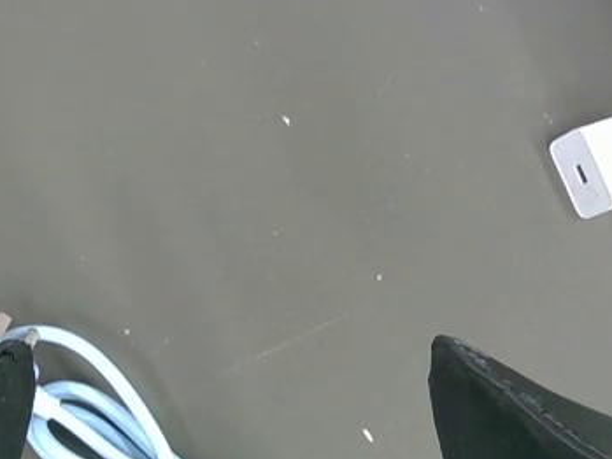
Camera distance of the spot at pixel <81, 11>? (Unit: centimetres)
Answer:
Somewhere near 38.5 centimetres.
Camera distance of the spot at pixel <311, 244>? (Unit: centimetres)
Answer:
Somewhere near 39.5 centimetres.
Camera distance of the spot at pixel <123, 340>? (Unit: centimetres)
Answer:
Somewhere near 34.5 centimetres.
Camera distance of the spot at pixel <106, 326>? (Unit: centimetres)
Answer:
Somewhere near 34.4 centimetres.
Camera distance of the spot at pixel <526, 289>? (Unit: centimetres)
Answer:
Somewhere near 43.5 centimetres.
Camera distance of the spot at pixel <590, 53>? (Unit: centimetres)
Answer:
Somewhere near 50.2 centimetres.
